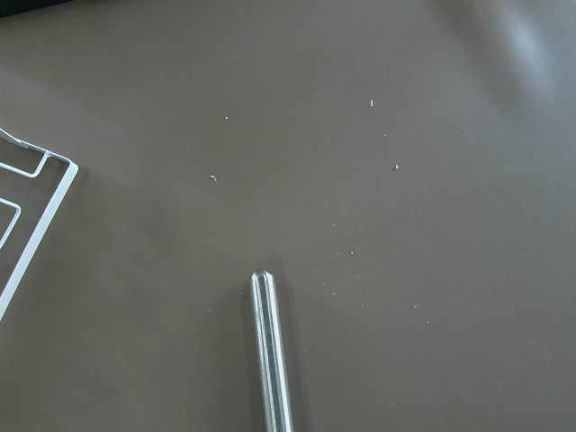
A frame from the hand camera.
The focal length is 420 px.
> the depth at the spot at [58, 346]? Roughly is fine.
The depth is 36 centimeters.
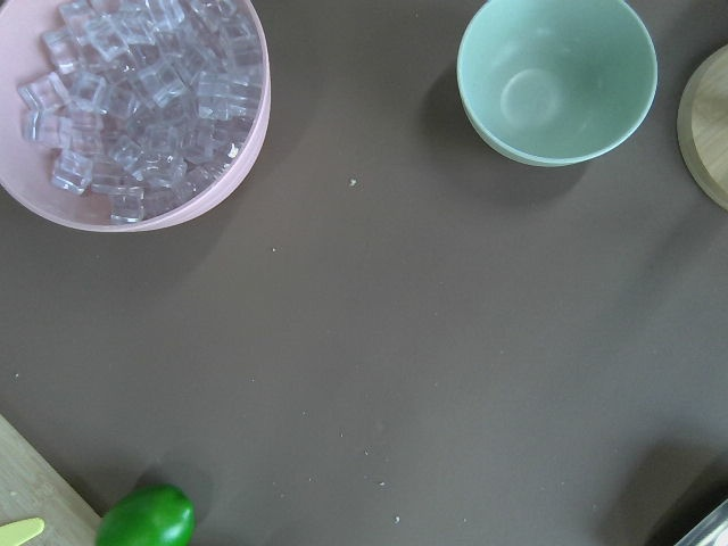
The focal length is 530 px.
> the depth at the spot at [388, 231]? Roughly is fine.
The depth is 41 centimeters.
